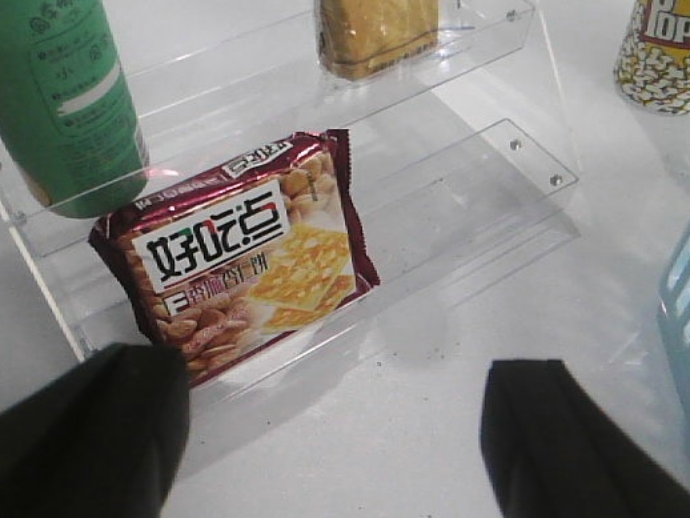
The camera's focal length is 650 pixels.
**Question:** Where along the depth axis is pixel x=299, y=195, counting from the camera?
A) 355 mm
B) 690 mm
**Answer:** A

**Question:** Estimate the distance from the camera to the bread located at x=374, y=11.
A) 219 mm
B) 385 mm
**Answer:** B

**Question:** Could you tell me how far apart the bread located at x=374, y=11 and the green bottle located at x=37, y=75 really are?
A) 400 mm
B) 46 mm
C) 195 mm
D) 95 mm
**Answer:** C

